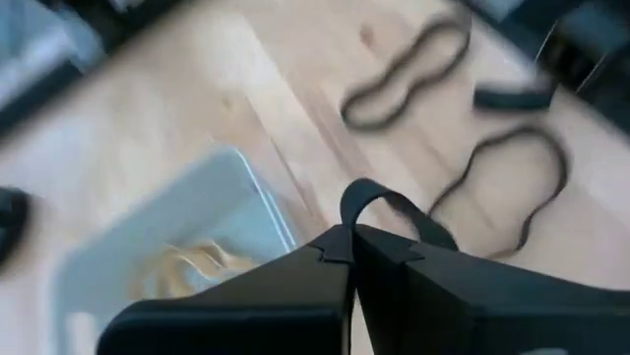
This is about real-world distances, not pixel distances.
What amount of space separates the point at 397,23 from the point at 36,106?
548 millimetres

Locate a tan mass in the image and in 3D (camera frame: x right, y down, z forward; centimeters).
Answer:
(202, 258), at (-11.1, 7.5, 30.6)

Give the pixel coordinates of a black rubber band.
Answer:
[393, 202]

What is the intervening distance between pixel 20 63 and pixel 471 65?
0.70m

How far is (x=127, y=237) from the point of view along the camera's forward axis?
0.27m

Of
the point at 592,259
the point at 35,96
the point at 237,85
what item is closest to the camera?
the point at 592,259

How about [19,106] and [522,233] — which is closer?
[522,233]

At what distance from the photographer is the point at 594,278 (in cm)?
20.8

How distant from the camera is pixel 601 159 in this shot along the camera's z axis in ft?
0.75

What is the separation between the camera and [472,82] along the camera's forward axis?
280mm

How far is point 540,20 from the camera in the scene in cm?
27.8

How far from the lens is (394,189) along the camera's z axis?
0.27m

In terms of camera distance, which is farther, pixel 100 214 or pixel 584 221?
pixel 100 214

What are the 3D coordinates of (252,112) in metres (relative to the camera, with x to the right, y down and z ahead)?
(-0.072, -0.075, 0.352)

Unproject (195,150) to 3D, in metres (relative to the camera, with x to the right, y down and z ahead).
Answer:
(-0.139, -0.035, 0.362)

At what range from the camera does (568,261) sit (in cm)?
21.5

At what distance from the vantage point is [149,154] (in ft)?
1.26

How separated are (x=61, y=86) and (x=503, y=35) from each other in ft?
1.96

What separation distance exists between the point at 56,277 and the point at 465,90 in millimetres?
378
